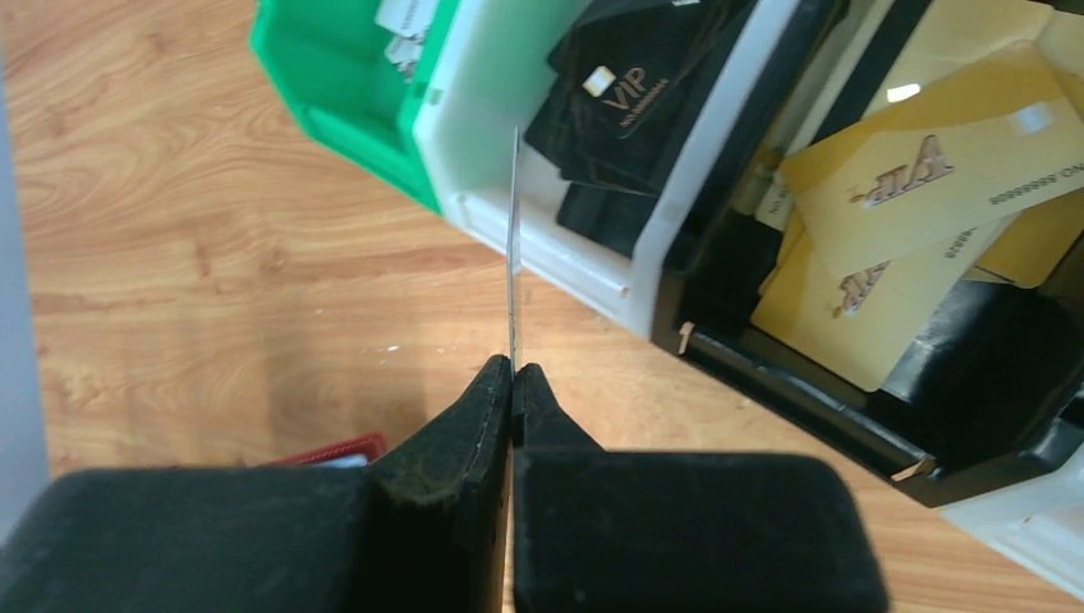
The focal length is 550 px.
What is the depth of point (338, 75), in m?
0.32
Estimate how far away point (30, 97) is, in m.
0.55
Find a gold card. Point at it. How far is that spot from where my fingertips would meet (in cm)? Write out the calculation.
Where the fingertips would meet: pixel (514, 370), depth ≈ 14.9 cm
Gold card: pixel (965, 153), depth ≈ 19.2 cm
Forward = object depth - fingertip depth = 19.2 - 14.9 = 4.3 cm
Right of the fingertips ≈ 15.8 cm
Down from the fingertips ≈ -7.1 cm
Distance = √(forward² + right² + down²) = √(4.3² + 15.8² + (-7.1)²) = 17.8 cm
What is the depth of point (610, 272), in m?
0.23
